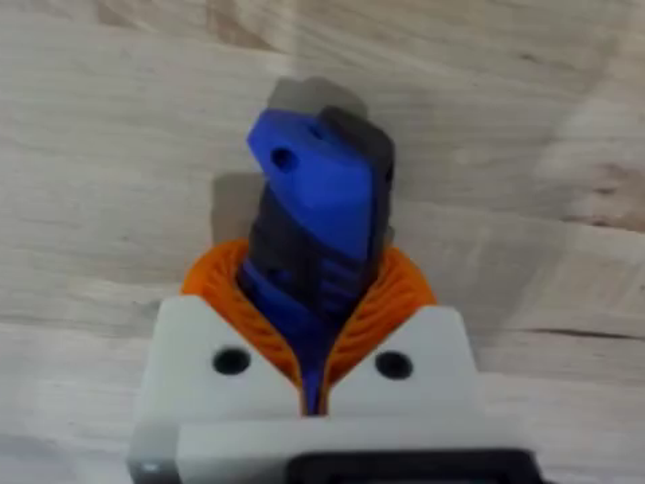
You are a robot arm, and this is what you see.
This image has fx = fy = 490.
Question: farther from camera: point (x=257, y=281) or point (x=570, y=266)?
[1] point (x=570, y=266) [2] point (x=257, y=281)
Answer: 1

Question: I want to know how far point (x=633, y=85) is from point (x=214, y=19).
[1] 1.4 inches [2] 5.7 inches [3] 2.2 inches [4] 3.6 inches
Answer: 2

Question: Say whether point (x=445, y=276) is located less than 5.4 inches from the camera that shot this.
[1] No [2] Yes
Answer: 1

